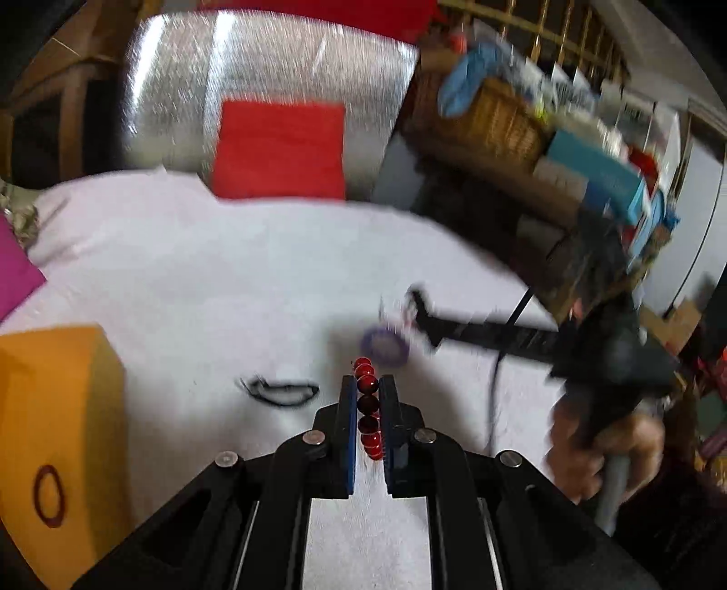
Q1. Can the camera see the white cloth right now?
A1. yes

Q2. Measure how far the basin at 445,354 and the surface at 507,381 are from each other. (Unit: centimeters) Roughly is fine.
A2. not in frame

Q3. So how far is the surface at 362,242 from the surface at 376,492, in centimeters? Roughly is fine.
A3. approx. 43 cm

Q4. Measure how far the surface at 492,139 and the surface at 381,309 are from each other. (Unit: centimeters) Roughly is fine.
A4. approx. 61 cm

